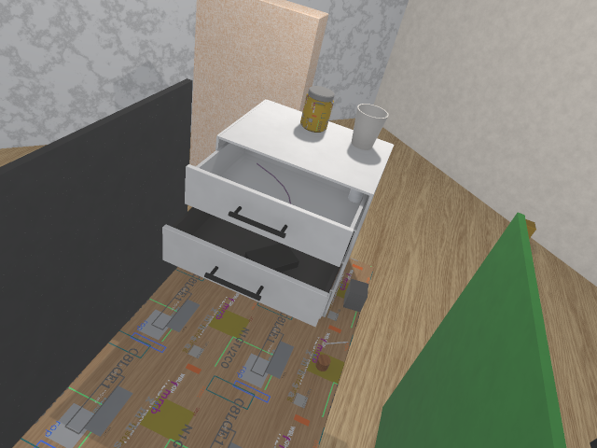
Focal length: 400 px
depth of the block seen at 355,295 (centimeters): 117.0
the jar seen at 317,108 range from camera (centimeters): 102.3
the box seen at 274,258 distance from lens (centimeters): 95.2
